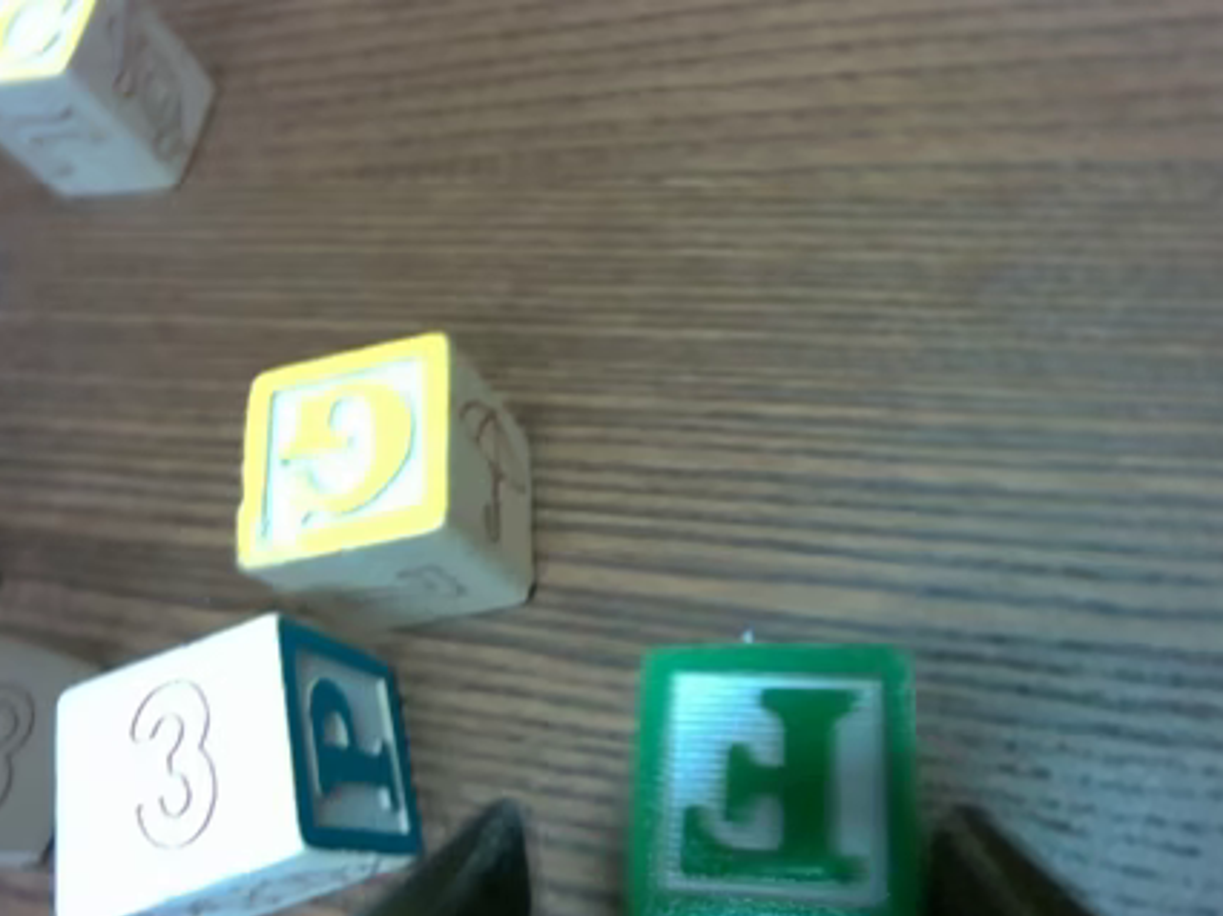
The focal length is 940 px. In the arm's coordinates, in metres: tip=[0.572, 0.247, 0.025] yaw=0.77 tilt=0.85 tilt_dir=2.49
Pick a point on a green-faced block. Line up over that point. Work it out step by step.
Green-faced block: pixel (767, 796)
Going straight down, the gripper lands at: (721, 855)
Error right in the image ~ 0.005 m
Error up in the image ~ 0.005 m
Image right, in the arm's axes = (cos(yaw), sin(yaw)) = (cos(0.77), sin(0.77)) = (0.718, 0.696)
Image up, in the arm's axes = (-sin(yaw), cos(yaw)) = (-0.696, 0.718)
Move = error right * image right + error up * image up = 0.005 * (0.718, 0.696) + 0.005 * (-0.696, 0.718) = (0.000, 0.007) m
Target = tip + move = (0.572, 0.247) + (0.000, 0.007) = (0.572, 0.254) m
Length of the move = sqrt(0.000**2 + 0.007**2) = 0.007 m
Already lined up (within 0.02 m)? 0.007 < 0.02, so yes
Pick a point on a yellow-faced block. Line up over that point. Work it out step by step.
Yellow-faced block: pixel (374, 475)
Going straight down, the gripper lands at: (721, 855)
Error right in the image ~ -0.046 m
Error up in the image ~ 0.046 m
Image right, in the arm's axes = (cos(yaw), sin(yaw)) = (cos(0.77), sin(0.77)) = (0.718, 0.696)
Image up, in the arm's axes = (-sin(yaw), cos(yaw)) = (-0.696, 0.718)
Move = error right * image right + error up * image up = -0.046 * (0.718, 0.696) + 0.046 * (-0.696, 0.718) = (-0.065, 0.001) m
Target = tip + move = (0.572, 0.247) + (-0.065, 0.001) = (0.507, 0.248) m
Length of the move = sqrt((-0.065)**2 + 0.001**2) = 0.065 m
Already lined up (within 0.02 m)? 0.065 >= 0.02, so no
